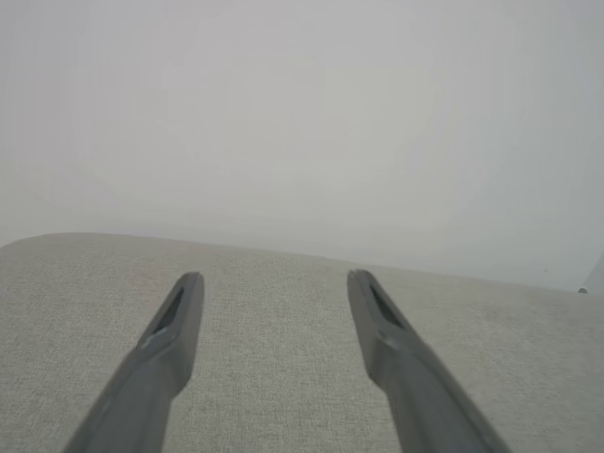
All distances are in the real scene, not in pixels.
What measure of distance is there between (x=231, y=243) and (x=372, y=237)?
229 millimetres

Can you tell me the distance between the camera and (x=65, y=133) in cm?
47.3

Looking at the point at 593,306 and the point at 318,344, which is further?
the point at 593,306

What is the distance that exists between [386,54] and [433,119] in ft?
0.382

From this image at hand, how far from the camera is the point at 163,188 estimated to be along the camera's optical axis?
523 millimetres

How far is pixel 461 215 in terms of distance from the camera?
0.607 metres

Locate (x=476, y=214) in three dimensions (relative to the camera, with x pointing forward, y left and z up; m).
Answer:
(0.610, -0.284, 0.020)

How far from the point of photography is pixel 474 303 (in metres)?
0.380

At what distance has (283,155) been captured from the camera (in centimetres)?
52.4

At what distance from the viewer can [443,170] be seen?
1.859 feet

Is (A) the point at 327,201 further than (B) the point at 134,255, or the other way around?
(A) the point at 327,201

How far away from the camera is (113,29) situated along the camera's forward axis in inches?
16.76

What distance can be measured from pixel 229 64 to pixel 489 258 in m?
0.534

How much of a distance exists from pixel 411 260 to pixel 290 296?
0.349m

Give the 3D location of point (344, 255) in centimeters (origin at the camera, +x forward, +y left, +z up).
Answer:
(61.1, -6.9, -4.8)

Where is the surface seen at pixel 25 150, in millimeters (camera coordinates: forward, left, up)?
(476, 391, 108)

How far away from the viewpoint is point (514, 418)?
25.8 cm

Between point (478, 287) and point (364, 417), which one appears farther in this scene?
point (478, 287)

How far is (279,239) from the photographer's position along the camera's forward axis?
0.583 m

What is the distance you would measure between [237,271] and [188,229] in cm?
21.2

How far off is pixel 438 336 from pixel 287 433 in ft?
0.552

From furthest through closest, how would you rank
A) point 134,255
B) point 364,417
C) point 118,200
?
1. point 118,200
2. point 134,255
3. point 364,417

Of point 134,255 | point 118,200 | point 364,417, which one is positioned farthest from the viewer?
point 118,200
